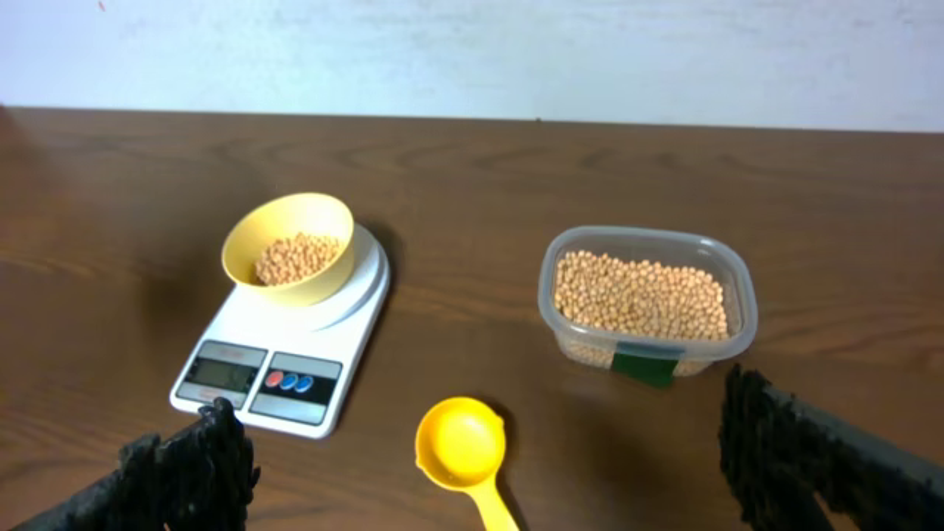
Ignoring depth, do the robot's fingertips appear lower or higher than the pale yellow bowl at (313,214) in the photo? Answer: Lower
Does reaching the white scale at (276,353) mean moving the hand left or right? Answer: Left
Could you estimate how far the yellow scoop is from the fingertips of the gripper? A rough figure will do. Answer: 283 mm
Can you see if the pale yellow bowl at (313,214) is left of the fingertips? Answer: Yep
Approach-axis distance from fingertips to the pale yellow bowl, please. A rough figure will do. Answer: 372 mm
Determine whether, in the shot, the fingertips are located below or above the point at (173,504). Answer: Above
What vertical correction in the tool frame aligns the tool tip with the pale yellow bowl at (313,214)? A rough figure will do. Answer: 80 mm down
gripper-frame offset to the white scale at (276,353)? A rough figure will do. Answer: 170 mm left, 175 mm down, 276 mm forward
